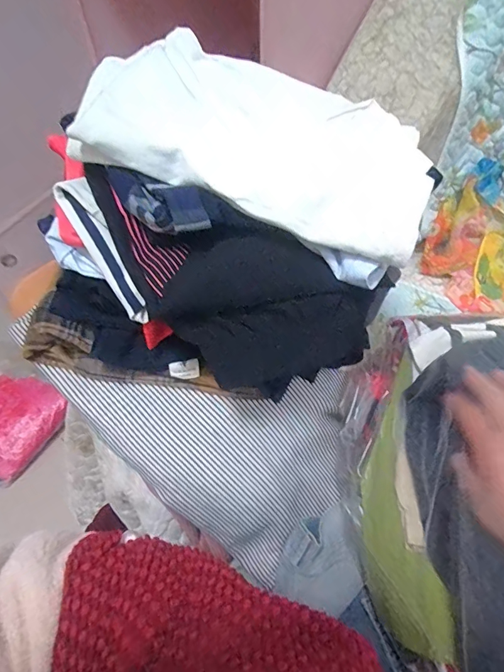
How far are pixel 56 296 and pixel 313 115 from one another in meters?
0.282

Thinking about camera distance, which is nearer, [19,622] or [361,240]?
[19,622]

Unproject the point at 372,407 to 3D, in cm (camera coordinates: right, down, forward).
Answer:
(12.5, 7.4, 45.2)

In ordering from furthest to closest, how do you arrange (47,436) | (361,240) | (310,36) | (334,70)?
(47,436) → (334,70) → (310,36) → (361,240)

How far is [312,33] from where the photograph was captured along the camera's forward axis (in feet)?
2.000

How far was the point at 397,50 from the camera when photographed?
0.630m

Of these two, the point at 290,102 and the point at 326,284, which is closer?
the point at 326,284

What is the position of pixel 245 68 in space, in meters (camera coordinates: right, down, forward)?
(-0.006, -0.244, 0.398)

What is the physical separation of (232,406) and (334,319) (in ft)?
0.407

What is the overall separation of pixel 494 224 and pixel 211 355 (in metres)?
0.618

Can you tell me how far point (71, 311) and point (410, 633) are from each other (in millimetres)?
393

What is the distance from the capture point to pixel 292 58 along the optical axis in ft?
2.009

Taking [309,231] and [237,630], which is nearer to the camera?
[237,630]

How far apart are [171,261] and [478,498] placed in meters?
0.281

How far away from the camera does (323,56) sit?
65.6 centimetres

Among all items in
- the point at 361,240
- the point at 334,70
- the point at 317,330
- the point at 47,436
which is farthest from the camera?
the point at 47,436

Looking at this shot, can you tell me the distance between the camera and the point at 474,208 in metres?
0.692

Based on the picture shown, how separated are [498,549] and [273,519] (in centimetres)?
21.7

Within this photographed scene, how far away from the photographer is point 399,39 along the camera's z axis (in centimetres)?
63.0

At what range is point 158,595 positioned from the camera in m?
0.199

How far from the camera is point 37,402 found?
1079mm

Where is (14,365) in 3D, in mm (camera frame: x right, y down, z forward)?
(-632, 78, 1157)

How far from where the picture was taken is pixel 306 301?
332mm
